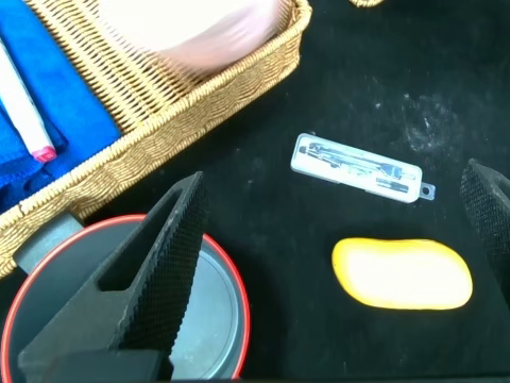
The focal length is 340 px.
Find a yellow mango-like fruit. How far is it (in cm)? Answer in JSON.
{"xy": [406, 275], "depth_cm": 27.2}
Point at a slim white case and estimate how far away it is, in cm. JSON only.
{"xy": [326, 160], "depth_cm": 32.4}
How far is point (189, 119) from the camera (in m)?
0.279
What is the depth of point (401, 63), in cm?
37.9
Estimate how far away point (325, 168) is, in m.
0.322
